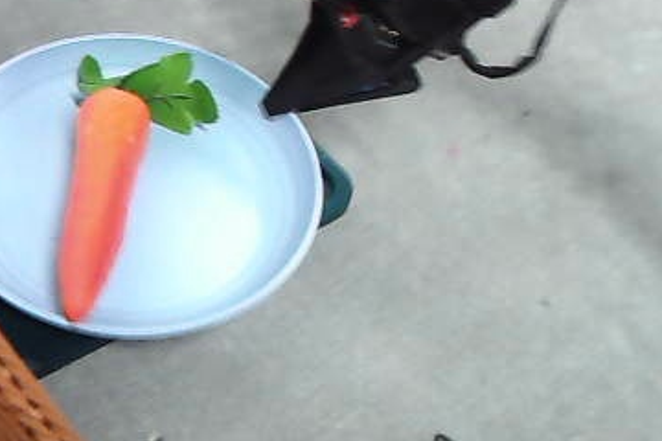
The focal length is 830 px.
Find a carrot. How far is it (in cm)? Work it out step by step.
Pixel: (114, 116)
Edges: (68, 197), (127, 212)
Span in pixels = √((127 − 68)² + (212 − 197)²) = 61 px
Physical span ≈ 3.2 cm
Depth = focal length × physical span / span in pixels = 830 × 3.2 / 61 = 43.5 cm
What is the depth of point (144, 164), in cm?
50.0
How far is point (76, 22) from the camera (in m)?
0.57
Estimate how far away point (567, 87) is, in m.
0.67
